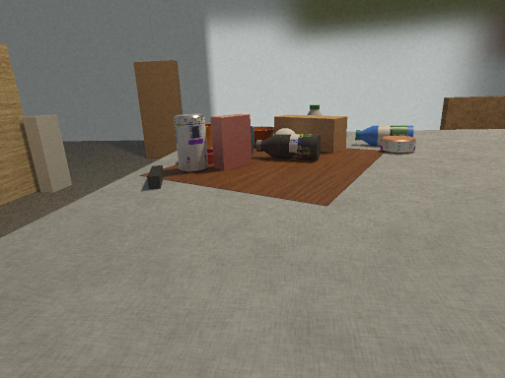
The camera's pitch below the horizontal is 17°.
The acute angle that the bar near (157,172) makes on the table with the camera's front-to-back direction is 11°.
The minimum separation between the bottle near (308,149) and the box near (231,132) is 0.05m.
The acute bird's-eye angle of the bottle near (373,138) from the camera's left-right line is 20°.
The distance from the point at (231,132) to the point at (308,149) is 0.19m.
